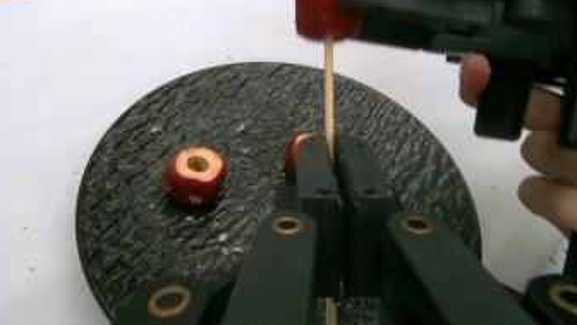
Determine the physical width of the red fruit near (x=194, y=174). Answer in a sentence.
That'd be about 2.9 cm.
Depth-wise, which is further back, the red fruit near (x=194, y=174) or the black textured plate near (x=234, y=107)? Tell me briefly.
Farther: the black textured plate
